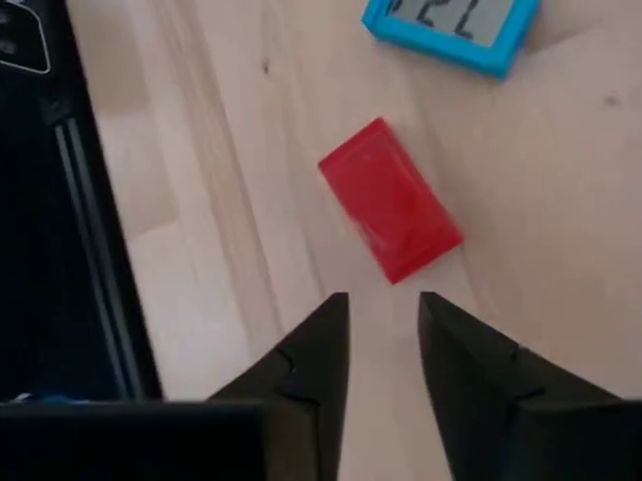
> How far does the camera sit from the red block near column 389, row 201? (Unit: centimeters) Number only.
17.5
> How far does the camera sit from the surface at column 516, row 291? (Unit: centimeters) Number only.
17.1
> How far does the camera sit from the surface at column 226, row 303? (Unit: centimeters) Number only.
23.5
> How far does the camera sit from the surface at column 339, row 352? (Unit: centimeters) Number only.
7.8
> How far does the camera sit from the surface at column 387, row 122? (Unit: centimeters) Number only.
19.2
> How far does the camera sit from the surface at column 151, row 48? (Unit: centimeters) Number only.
25.0
